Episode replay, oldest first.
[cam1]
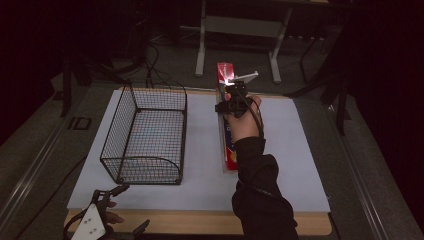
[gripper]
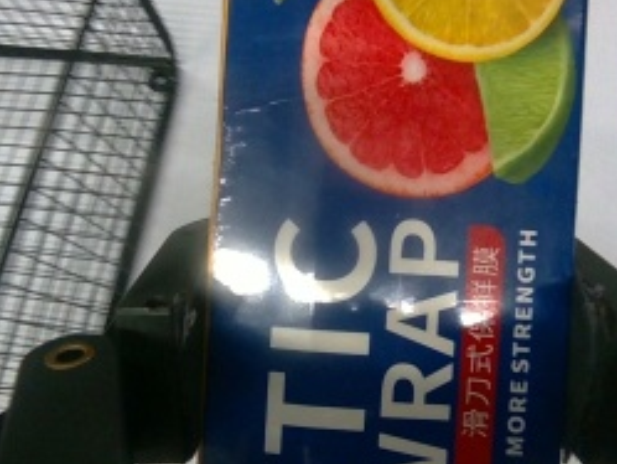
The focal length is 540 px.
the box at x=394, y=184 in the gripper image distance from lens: 0.069 m
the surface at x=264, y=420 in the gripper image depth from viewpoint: 0.067 m
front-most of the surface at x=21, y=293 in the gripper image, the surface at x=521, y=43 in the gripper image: the surface at x=521, y=43 in the gripper image
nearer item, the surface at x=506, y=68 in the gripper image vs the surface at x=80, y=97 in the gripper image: the surface at x=506, y=68 in the gripper image
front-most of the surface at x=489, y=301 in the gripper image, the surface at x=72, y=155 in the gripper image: the surface at x=489, y=301 in the gripper image
